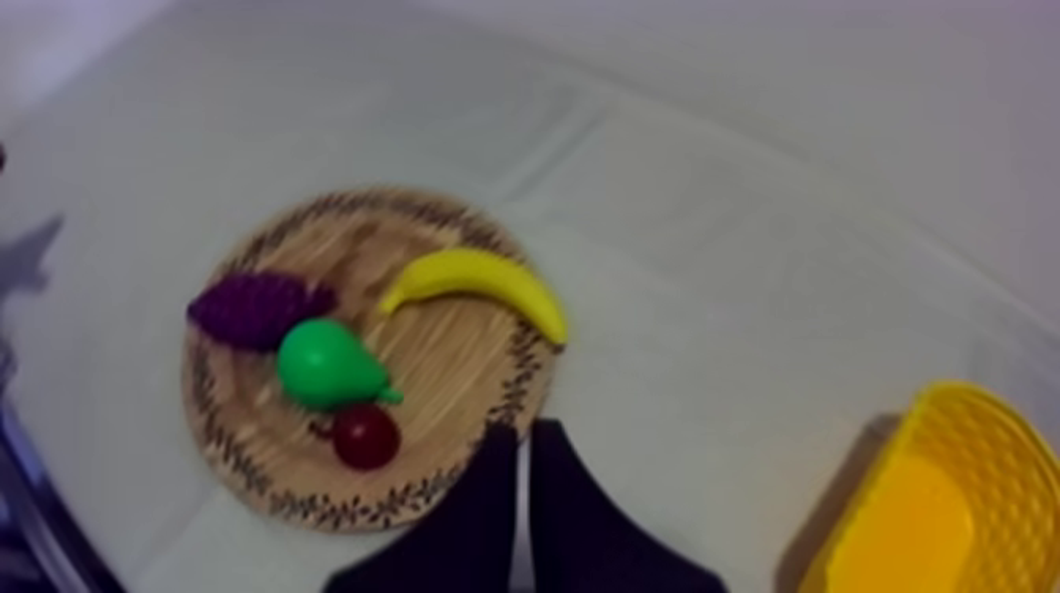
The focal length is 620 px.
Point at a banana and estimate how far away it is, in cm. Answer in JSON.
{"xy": [450, 270], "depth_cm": 45.8}
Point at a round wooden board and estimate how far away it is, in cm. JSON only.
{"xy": [469, 358], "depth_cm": 45.4}
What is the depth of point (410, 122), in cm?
58.3
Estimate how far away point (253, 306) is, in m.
0.420
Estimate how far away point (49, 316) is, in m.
0.454
